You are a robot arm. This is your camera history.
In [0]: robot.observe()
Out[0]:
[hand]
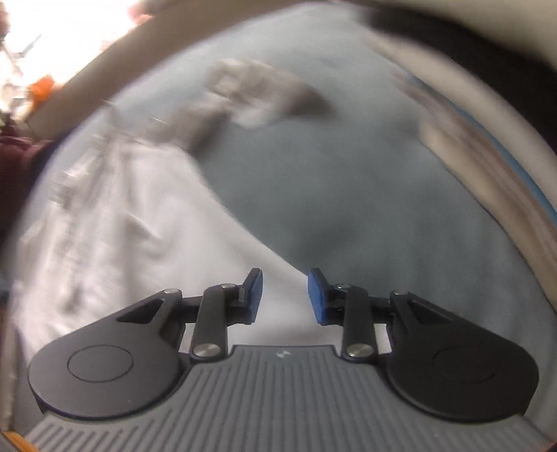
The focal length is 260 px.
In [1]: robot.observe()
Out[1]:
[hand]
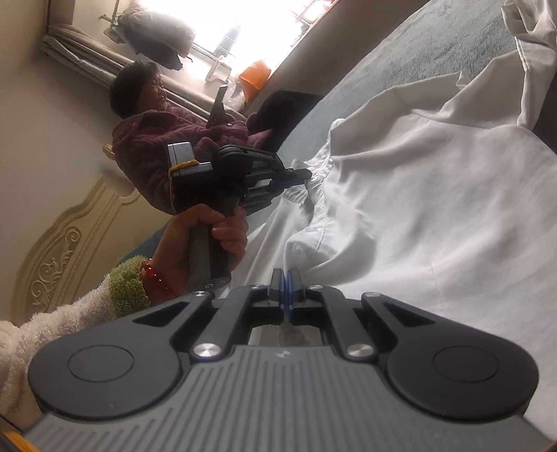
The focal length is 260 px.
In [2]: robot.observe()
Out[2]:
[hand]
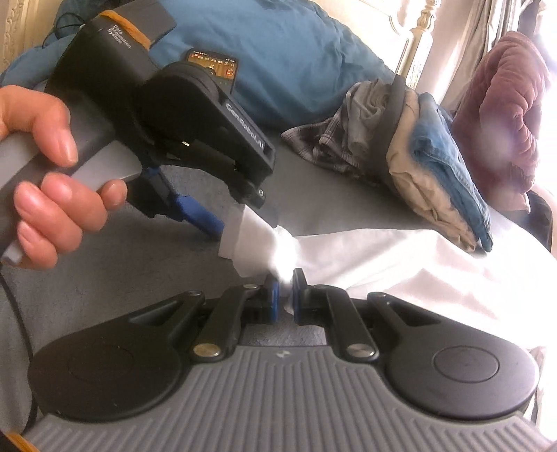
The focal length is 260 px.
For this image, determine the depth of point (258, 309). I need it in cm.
9.2 cm
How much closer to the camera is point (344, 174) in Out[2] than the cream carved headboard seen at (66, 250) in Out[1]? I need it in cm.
52.0 cm
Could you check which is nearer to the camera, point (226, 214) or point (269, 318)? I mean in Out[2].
point (269, 318)
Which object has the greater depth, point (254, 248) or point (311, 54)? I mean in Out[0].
point (311, 54)
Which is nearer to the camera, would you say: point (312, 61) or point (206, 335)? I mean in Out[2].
point (206, 335)
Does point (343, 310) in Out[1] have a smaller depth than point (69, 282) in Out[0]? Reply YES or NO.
YES
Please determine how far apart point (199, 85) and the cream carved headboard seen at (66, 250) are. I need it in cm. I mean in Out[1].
153.3 cm
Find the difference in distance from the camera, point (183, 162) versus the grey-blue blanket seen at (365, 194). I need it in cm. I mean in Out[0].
8.1 cm
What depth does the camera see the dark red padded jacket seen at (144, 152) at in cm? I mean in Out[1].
71.8 cm
